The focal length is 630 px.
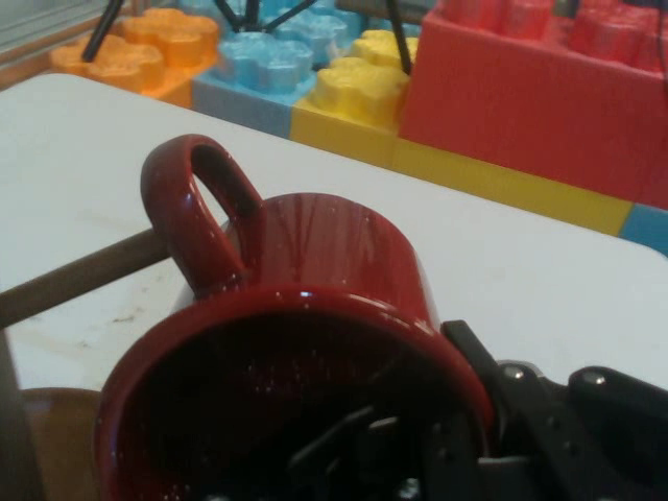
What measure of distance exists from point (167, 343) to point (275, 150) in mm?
435

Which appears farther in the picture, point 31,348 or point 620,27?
point 620,27

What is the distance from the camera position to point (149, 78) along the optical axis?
2.616 feet

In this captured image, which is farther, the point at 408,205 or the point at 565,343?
the point at 408,205

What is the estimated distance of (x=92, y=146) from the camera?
0.51 metres

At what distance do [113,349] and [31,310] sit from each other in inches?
6.92

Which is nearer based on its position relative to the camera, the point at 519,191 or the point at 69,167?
the point at 69,167

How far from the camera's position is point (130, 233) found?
1.423 feet

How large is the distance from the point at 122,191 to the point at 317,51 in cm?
55.5

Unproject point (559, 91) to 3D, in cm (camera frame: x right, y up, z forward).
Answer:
(25.2, 17.8, 71.5)

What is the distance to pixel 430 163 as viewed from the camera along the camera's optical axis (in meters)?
0.81

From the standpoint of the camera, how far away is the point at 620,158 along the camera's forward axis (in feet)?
2.40

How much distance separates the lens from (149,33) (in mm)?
866

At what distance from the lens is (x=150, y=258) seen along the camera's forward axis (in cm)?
17.3

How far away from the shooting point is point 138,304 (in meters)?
0.38

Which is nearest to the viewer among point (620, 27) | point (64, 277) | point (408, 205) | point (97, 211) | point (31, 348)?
point (64, 277)

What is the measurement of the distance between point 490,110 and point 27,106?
492 millimetres

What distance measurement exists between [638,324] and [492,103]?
388 mm

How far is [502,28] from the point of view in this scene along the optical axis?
717mm

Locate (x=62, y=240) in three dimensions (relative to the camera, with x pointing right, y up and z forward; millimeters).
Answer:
(-180, 6, 419)

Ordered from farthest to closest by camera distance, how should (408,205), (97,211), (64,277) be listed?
(408,205) → (97,211) → (64,277)

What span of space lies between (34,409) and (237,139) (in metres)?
0.30

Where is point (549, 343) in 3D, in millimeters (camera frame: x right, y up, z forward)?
(135, -60, 400)
